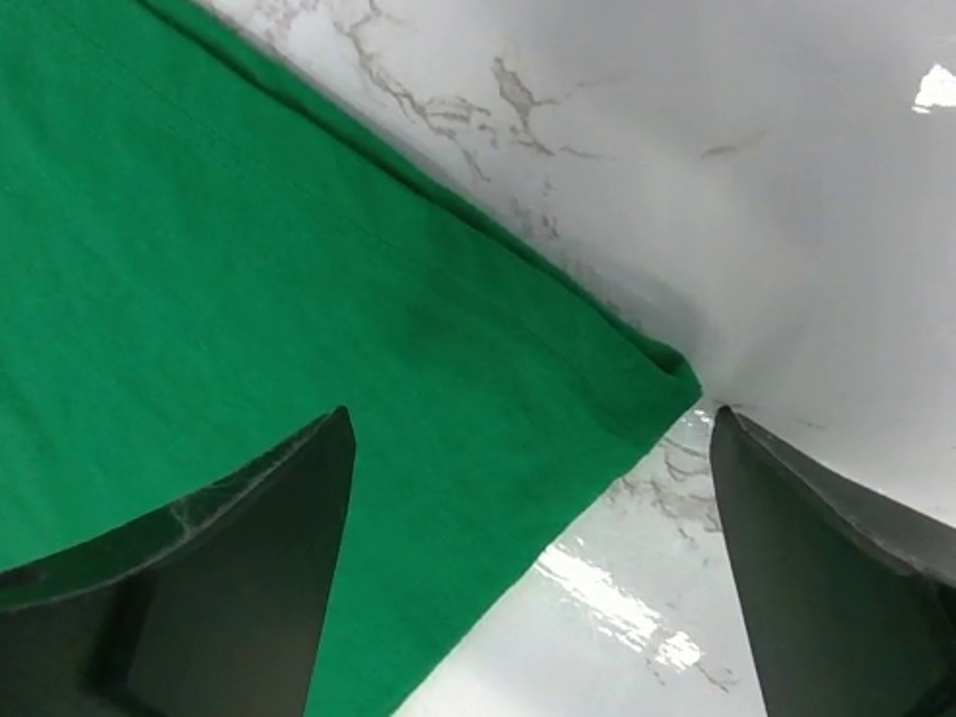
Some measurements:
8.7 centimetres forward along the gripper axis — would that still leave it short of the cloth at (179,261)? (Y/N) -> N
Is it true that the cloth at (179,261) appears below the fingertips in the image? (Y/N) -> N
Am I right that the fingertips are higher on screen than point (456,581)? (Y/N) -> Y
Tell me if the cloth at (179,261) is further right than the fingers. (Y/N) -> N
